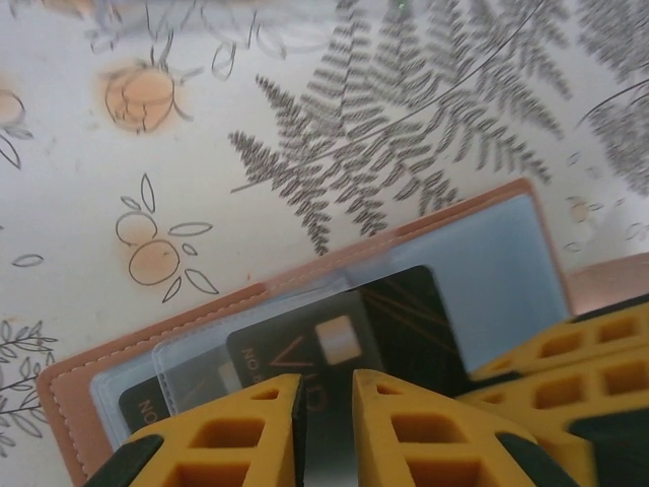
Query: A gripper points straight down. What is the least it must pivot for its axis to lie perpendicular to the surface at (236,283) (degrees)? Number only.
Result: 0
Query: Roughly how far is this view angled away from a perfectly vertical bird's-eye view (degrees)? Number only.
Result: 20
